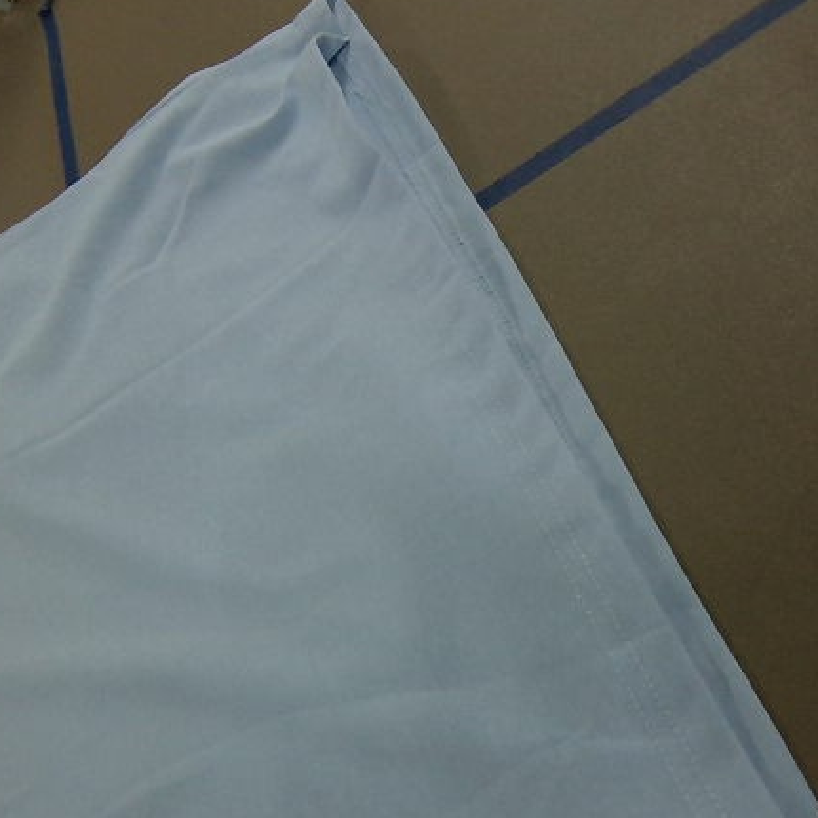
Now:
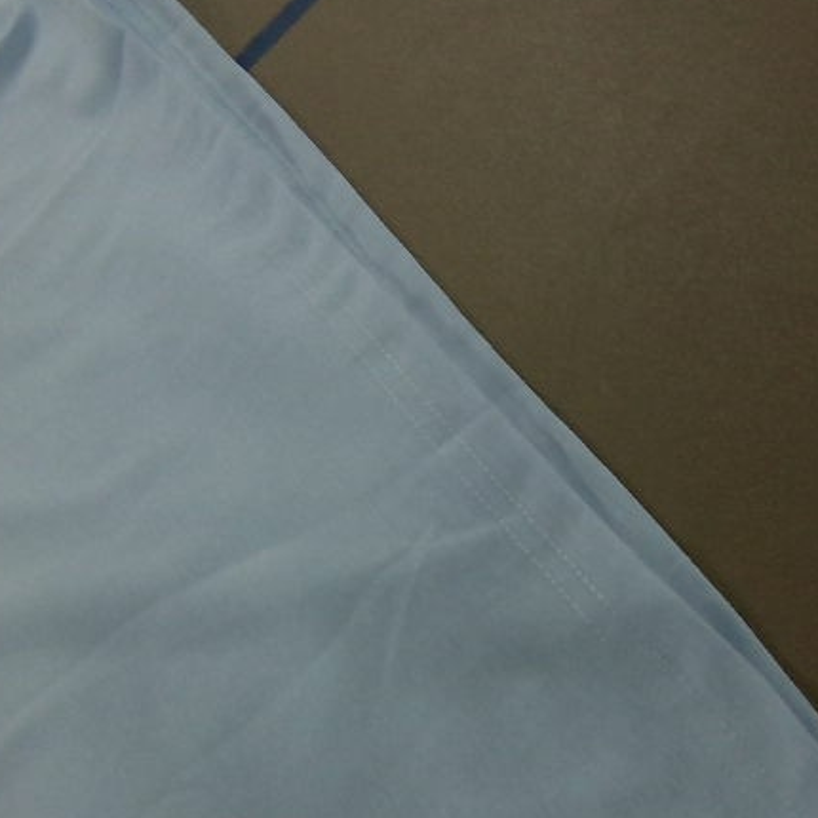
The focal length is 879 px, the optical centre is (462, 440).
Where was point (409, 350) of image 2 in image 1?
[596, 541]
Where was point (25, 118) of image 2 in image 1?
[272, 202]
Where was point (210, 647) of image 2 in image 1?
[358, 767]
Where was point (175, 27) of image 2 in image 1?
[427, 152]
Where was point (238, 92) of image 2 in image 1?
[476, 235]
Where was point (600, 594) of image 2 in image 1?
out of view
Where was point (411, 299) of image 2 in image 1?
[607, 490]
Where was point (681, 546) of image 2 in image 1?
out of view
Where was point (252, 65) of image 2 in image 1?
[491, 207]
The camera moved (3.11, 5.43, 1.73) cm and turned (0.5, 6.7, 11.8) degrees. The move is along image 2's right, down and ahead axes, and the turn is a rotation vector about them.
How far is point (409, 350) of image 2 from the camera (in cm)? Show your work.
Match in image 1: (596, 541)
Lens distortion: small
Corrected for the turn = (596, 541) rotated by (-0.5, -6.7, -11.8) degrees = (511, 529)
Disparity in y = 529 − 350 = 179 px
Pixels from centre = 529 − 440 = 89 px
Depth = (focal length × move down − pixels from centre × move ahead) ÷ disparity = (879 × 5.43 − 89 × 1.73) ÷ 179 = (4772.97 − 153.97) ÷ 179 = 4619 ÷ 179 = 25.8 cm
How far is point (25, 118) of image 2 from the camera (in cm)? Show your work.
Match in image 1: (272, 202)
Lens distortion: small
Corrected for the turn = (272, 202) rotated by (-0.5, -6.7, -11.8) degrees = (116, 258)
Disparity in y = 258 − 118 = 140 px
Pixels from centre = 258 − 440 = -182 px
Depth = (focal length × move down − pixels from centre × move ahead) ÷ disparity = (879 × 5.43 − (-182) × 1.73) ÷ 140 = (4772.97 − (-314.86)) ÷ 140 = 5087.83 ÷ 140 = 36.3 cm
